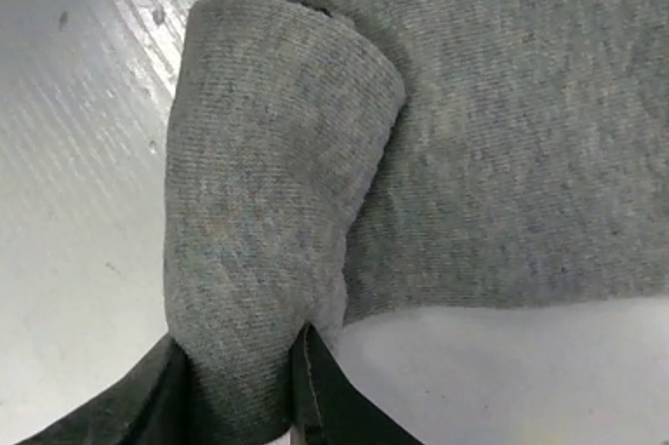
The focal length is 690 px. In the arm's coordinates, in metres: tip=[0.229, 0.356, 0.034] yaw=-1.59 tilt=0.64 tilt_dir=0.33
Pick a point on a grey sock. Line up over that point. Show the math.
Grey sock: pixel (581, 75)
Going straight down, the gripper lands at: (245, 340)
Offset right in the picture ≈ 0.065 m
Offset up in the picture ≈ 0.056 m
Picture right, in the arm's axes = (cos(yaw), sin(yaw)) = (cos(-1.59), sin(-1.59)) = (-0.019, -1.000)
Picture up, in the arm's axes = (-sin(yaw), cos(yaw)) = (1.000, -0.019)
Move = offset right × picture right + offset up × picture up = 0.065 × (-0.019, -1.000) + 0.056 × (1.000, -0.019) = (0.055, -0.066) m
New position = tip + move = (0.229, 0.356) + (0.055, -0.066) = (0.284, 0.290) m
Length of the move = √(0.055² + (-0.066)²) = 0.086 m
Lined up to begin with (within 0.02 m)? 0.086 ≥ 0.02, so no
